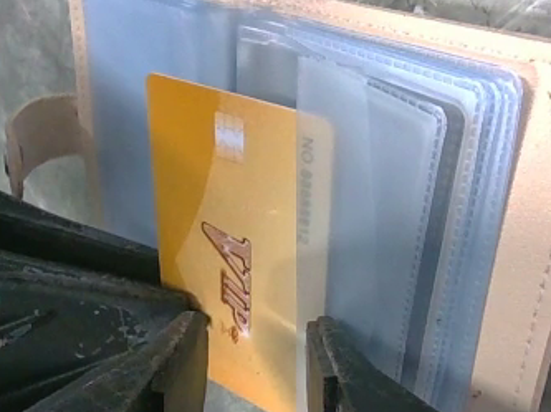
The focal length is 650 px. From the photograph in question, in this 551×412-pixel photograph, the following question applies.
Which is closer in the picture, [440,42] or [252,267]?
[440,42]

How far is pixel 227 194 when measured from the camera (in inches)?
5.91

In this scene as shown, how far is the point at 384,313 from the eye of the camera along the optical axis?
0.13 m

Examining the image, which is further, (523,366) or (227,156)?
(227,156)

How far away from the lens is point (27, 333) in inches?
6.46

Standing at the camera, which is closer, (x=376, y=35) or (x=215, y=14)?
(x=376, y=35)

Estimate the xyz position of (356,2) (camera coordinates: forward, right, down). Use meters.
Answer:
(0.130, 0.016, -0.040)

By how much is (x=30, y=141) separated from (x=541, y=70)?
0.15m

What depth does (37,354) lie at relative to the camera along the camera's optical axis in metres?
0.17

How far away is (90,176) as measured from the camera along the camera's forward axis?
0.687ft

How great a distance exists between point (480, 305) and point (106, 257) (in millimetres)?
102

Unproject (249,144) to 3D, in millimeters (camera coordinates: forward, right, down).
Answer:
(141, -6, -13)

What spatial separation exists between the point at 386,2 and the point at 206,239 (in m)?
0.07

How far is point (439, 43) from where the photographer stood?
0.371ft

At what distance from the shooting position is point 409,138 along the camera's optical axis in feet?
0.39

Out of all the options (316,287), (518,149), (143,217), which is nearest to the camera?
(518,149)

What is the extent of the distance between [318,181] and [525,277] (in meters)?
0.05

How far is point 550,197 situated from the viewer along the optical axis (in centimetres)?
10.3

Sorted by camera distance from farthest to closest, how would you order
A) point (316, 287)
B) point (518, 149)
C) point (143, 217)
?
point (143, 217) > point (316, 287) > point (518, 149)

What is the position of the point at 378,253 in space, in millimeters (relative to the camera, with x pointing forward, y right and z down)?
(131, 21, 10)

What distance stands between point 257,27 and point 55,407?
87mm

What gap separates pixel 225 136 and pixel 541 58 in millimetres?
68

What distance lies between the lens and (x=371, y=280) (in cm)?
13.4
